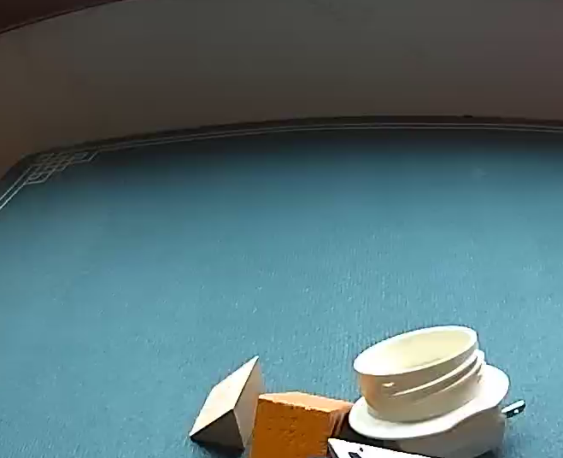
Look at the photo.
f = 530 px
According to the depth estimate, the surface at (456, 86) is 51.4 cm from the camera.
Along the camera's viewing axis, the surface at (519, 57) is 48.5 cm out.
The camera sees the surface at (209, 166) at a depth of 47.1 cm.
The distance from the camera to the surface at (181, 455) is 20.9 cm.
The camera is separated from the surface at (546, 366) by 22.3 cm.
